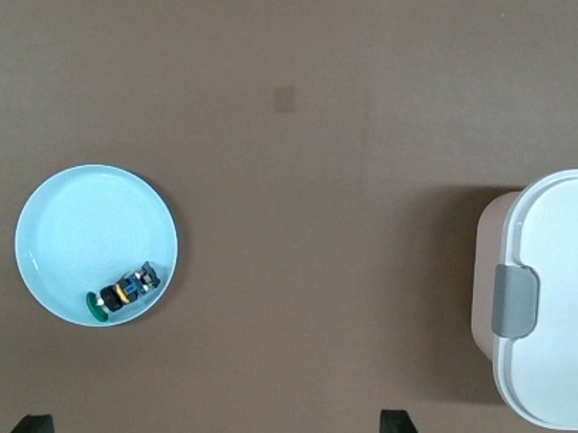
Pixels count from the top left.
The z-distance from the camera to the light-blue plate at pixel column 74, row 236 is 63.5 cm.
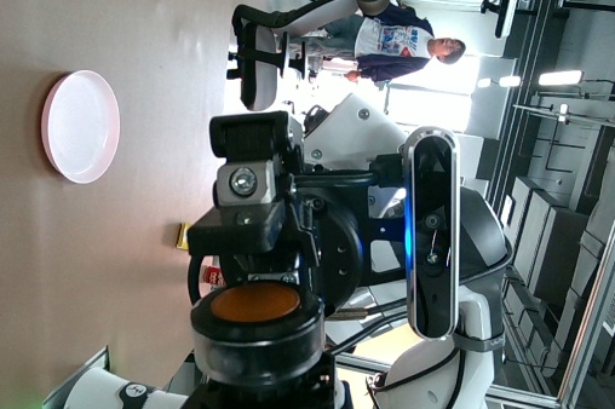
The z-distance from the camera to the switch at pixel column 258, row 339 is 13.0 cm.
